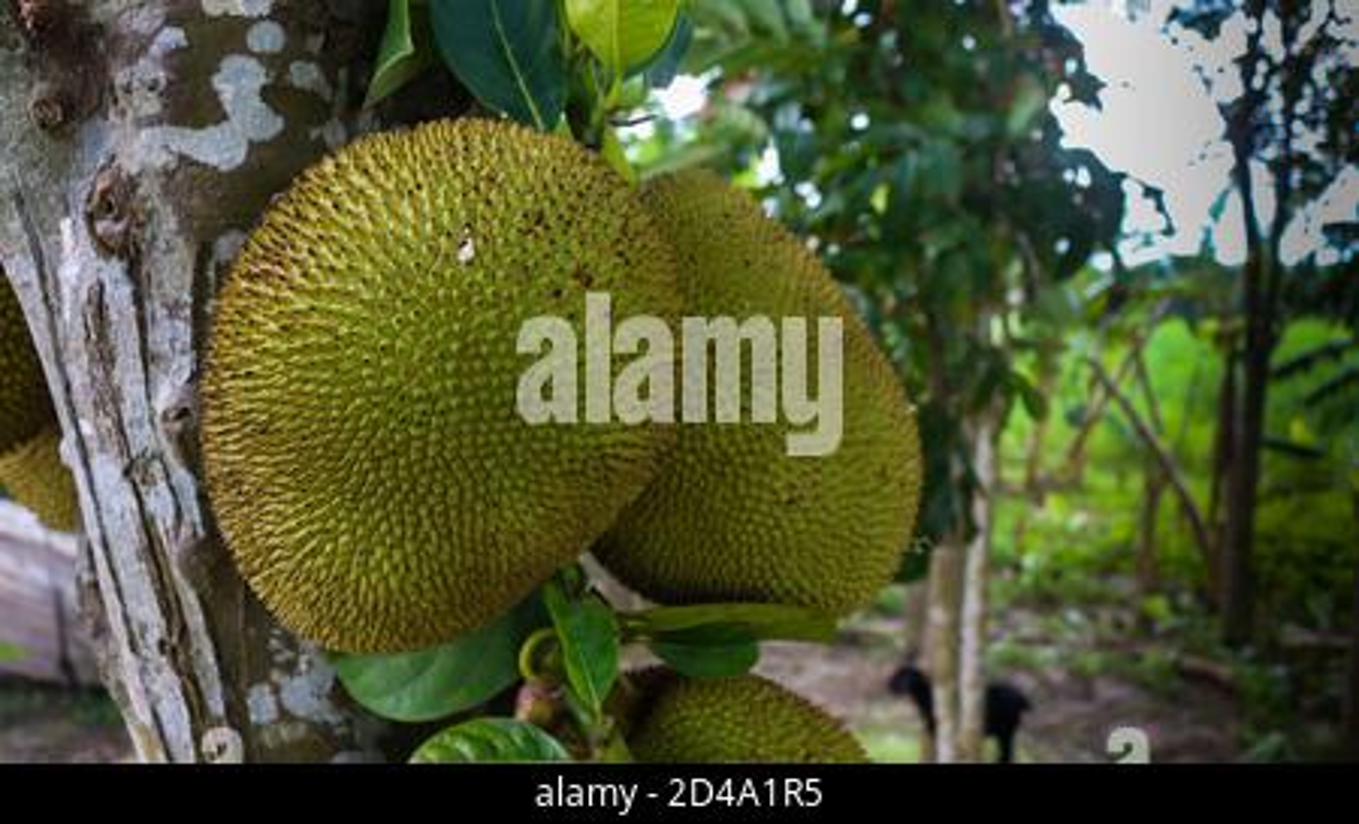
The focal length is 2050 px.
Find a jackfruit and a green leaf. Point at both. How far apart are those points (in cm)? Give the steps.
Jackfruit: pixel (421, 381), depth ≈ 118.0 cm
Green leaf: pixel (442, 671), depth ≈ 128.7 cm
Gap across the image ≈ 18.1 cm
Depth gap = 128.7 − 118.0 = 10.7 cm
Straight-line distance = √(gap across the image² + depth gap²) = √(18.1² + 10.7²) = 21.0 cm
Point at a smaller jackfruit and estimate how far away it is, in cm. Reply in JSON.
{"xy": [750, 466], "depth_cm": 136.1}
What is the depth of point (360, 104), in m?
1.280
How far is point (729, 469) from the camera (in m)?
1.358
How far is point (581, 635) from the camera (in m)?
1.275
